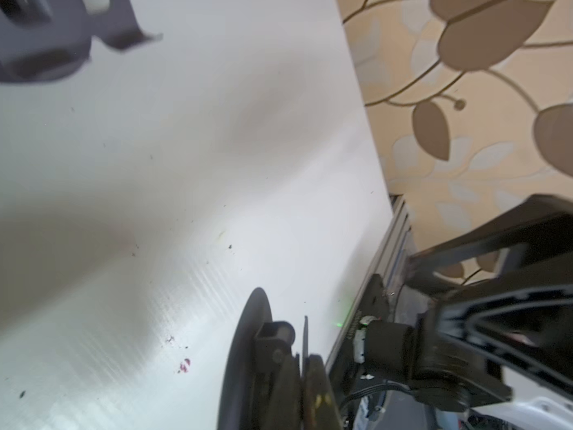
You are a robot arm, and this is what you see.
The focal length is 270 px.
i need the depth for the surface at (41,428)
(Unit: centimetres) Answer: 13.0 centimetres
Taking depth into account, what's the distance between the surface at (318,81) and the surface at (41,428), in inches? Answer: 13.8 inches
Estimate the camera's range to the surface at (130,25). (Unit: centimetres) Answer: 13.1 centimetres
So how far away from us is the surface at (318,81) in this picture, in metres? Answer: 0.334 metres
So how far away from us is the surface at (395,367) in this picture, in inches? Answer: 11.8 inches
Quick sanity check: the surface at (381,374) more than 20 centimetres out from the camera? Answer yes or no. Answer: yes
